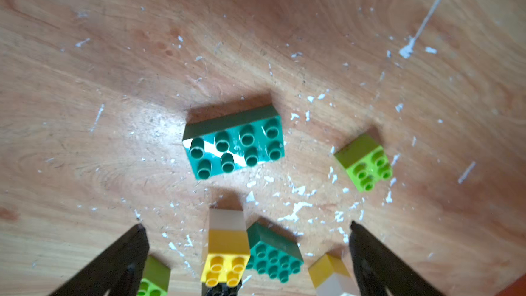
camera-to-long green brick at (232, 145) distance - 132 millimeters
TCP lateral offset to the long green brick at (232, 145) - 8 millimeters left
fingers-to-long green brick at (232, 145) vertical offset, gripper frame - 15 millimeters up
